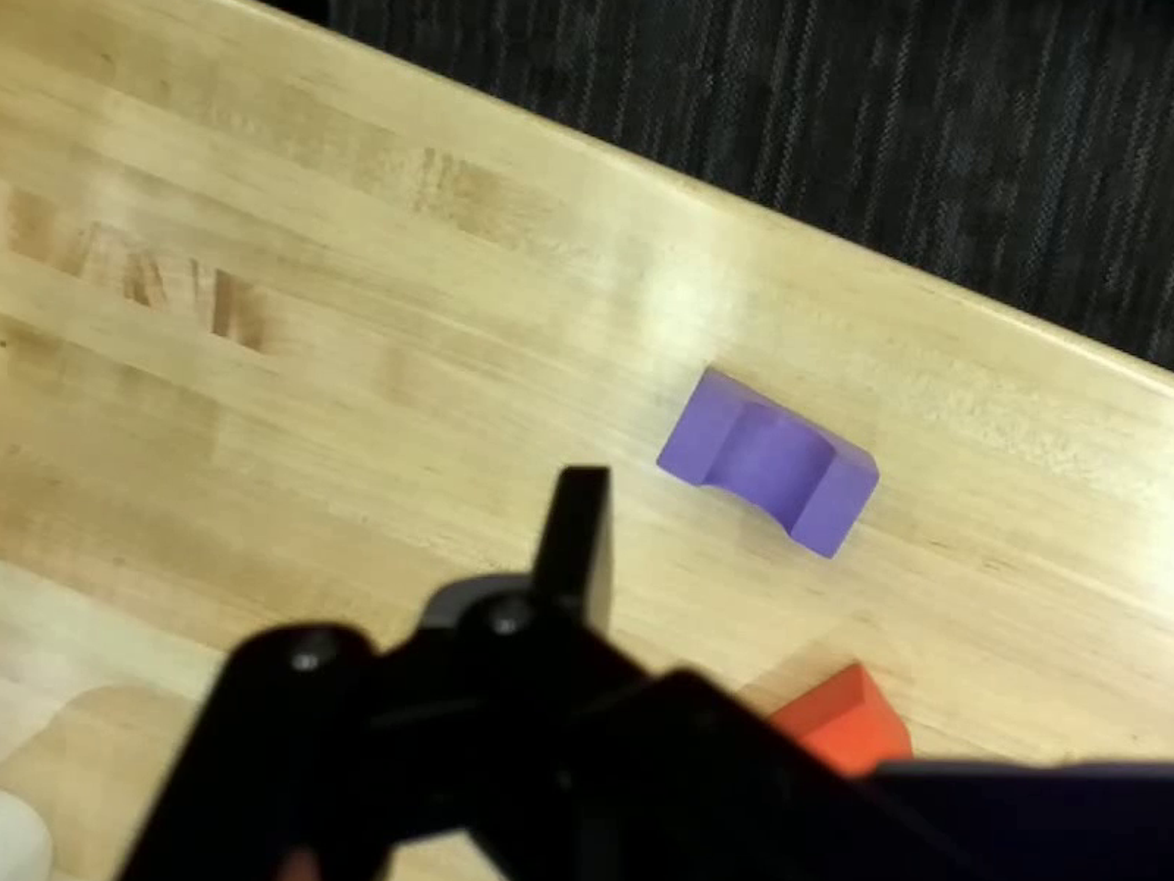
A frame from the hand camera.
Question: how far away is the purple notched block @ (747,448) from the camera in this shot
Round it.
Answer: 0.41 meters.

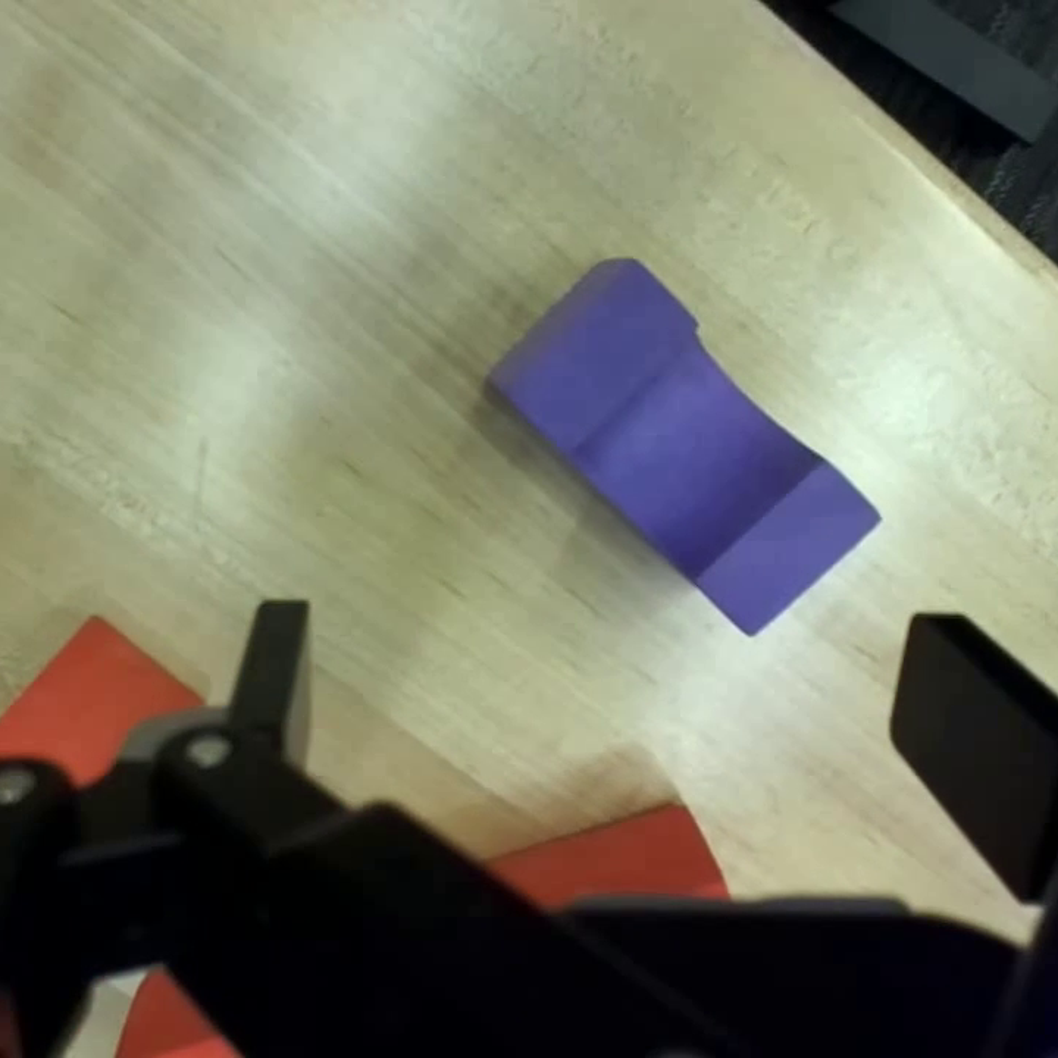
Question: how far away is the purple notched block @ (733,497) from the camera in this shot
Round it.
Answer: 0.23 meters.

